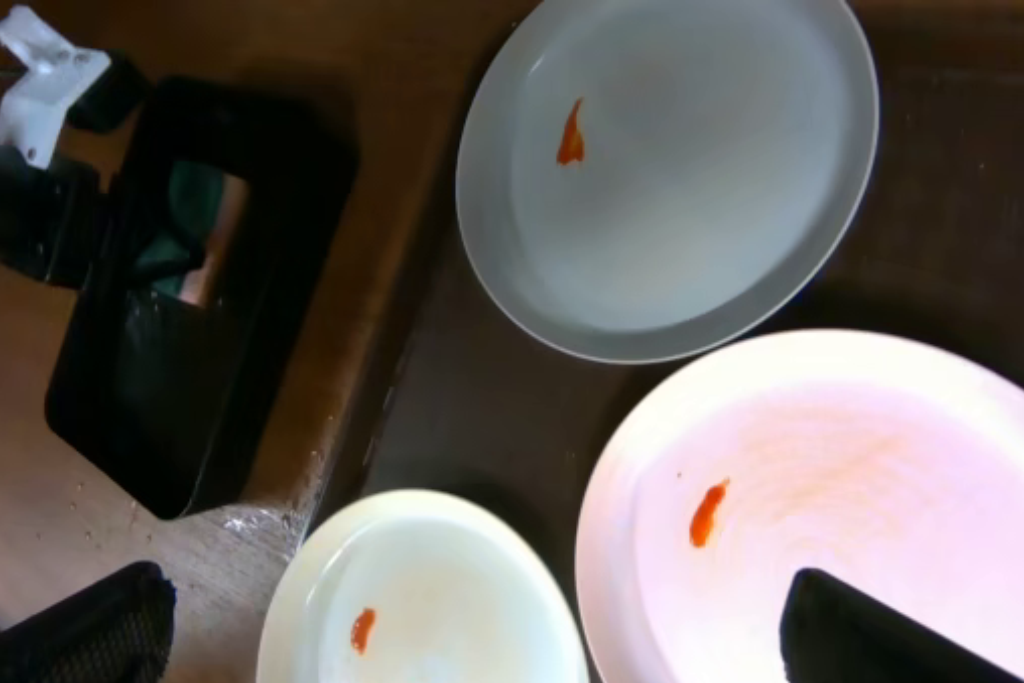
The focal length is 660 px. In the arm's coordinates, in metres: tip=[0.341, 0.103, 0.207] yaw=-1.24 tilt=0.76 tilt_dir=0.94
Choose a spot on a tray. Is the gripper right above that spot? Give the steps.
Tray: pixel (974, 268)
Going straight down, the gripper lands at: (712, 519)
Offset right in the picture ≈ 0.101 m
Offset up in the picture ≈ 0.097 m
Picture right, in the arm's axes = (cos(yaw), sin(yaw)) = (cos(-1.24), sin(-1.24)) = (0.325, -0.946)
Picture up, in the arm's axes = (-sin(yaw), cos(yaw)) = (0.946, 0.325)
Move = offset right × picture right + offset up × picture up = 0.101 × (0.325, -0.946) + 0.097 × (0.946, 0.325) = (0.125, -0.064) m
Goal = tip + move = (0.341, 0.103) + (0.125, -0.064) = (0.466, 0.039) m
Length of the move = √(0.125² + (-0.064)²) = 0.140 m
Lined up (within 0.02 m)? 0.140 ≥ 0.02, so no
